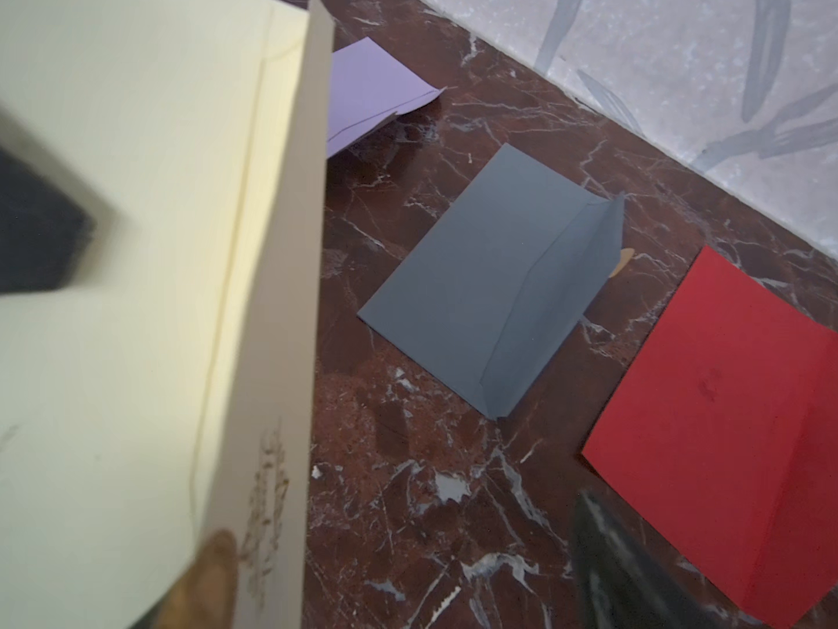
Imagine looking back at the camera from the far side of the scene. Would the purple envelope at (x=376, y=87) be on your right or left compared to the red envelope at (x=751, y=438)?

right

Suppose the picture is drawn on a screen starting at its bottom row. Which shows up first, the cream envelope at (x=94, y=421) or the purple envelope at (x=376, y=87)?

the cream envelope

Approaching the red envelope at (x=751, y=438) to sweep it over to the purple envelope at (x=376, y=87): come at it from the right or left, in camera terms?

right

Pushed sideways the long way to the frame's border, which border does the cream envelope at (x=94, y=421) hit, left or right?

right

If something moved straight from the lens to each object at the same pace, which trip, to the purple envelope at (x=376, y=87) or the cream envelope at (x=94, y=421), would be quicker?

the cream envelope

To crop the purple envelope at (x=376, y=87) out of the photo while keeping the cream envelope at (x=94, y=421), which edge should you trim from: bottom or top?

top

